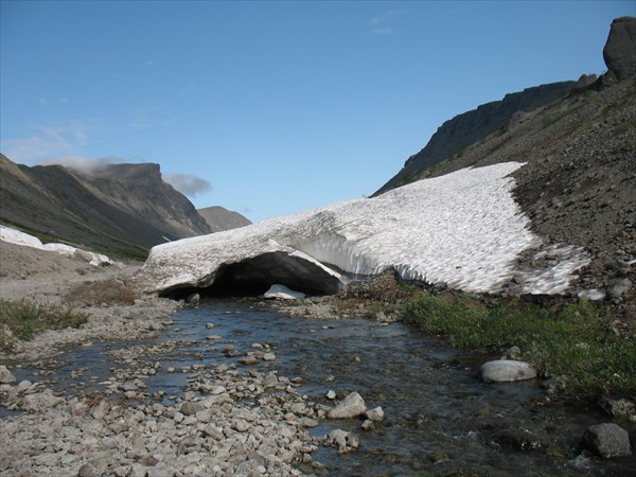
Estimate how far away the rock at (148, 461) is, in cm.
646.9
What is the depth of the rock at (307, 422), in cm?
807.0
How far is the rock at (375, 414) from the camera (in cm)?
820.3
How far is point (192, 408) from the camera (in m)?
8.352
